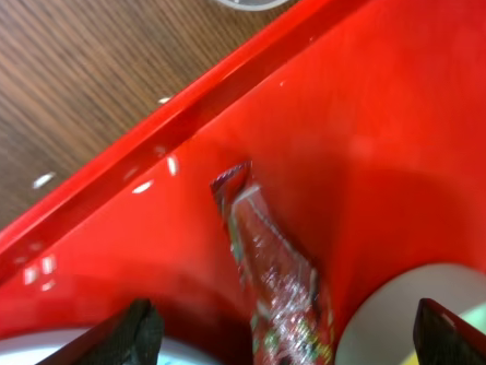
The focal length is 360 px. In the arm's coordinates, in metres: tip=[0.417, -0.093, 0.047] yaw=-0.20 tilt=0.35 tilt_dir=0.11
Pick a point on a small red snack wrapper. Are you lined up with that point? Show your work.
Small red snack wrapper: pixel (283, 285)
Where the gripper would land: (245, 240)
Offset right in the picture ≈ 0.013 m
Offset up in the picture ≈ -0.019 m
Picture right, in the arm's axes = (cos(yaw), sin(yaw)) = (cos(-0.20), sin(-0.20)) = (0.980, -0.199)
Picture up, in the arm's axes = (-sin(yaw), cos(yaw)) = (0.199, 0.980)
Move = offset right × picture right + offset up × picture up = 0.013 × (0.980, -0.199) + (-0.019) × (0.199, 0.980) = (0.009, -0.021) m
Goal = tip + move = (0.417, -0.093) + (0.009, -0.021) = (0.426, -0.114) m
Distance to move = √(0.009² + (-0.021)²) = 0.023 m
Lined up (within 0.02 m)? 0.023 ≥ 0.02, so no
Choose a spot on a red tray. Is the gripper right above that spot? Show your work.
Red tray: pixel (419, 109)
Where the gripper would land: (245, 240)
Offset right in the picture ≈ 0.082 m
Offset up in the picture ≈ 0.045 m
Picture right, in the arm's axes = (cos(yaw), sin(yaw)) = (cos(-0.20), sin(-0.20)) = (0.980, -0.199)
Picture up, in the arm's axes = (-sin(yaw), cos(yaw)) = (0.199, 0.980)
Move = offset right × picture right + offset up × picture up = 0.082 × (0.980, -0.199) + 0.045 × (0.199, 0.980) = (0.089, 0.028) m
Goal = tip + move = (0.417, -0.093) + (0.089, 0.028) = (0.506, -0.065) m
Distance to move = √(0.089² + 0.028²) = 0.093 m
Lined up (within 0.02 m)? 0.093 ≥ 0.02, so no
